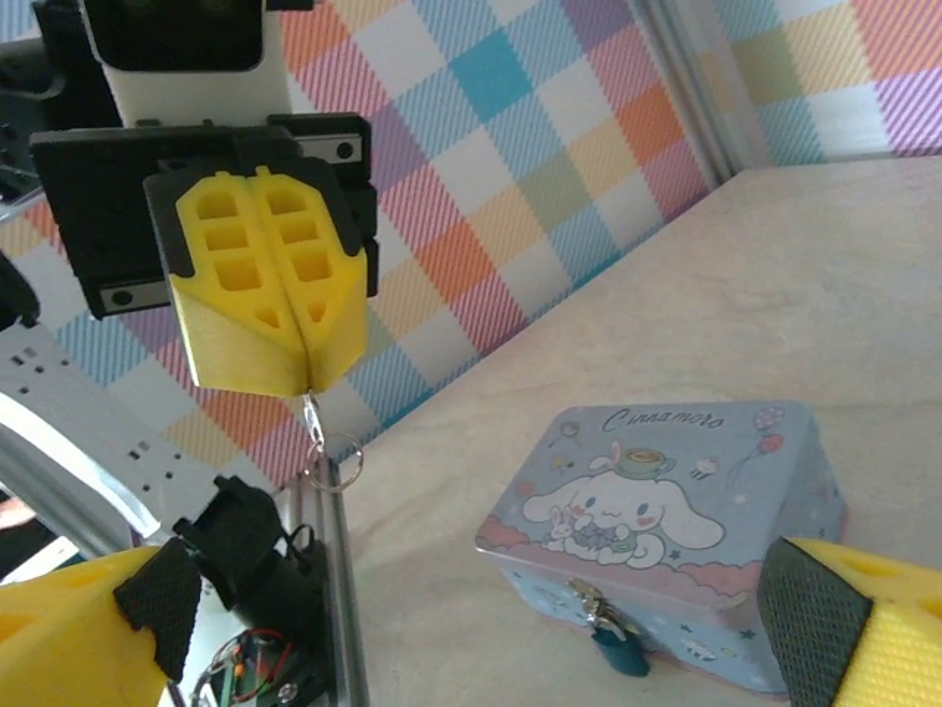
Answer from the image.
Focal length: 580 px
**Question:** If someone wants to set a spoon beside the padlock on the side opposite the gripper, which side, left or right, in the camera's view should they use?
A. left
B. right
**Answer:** B.

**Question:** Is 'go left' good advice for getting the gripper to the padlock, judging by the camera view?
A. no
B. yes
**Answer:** A.

